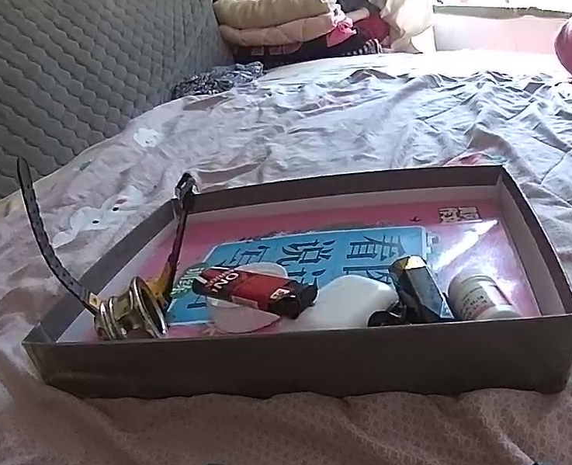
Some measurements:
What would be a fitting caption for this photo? A shallow box of assorted small items sits on a rumpled, light-coloured bedspread.
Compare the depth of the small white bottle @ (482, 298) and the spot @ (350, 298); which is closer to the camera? the small white bottle
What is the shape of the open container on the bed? It is rectangular with low sides.
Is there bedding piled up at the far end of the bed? Yes, there is a pile of folded bedding at the far end.
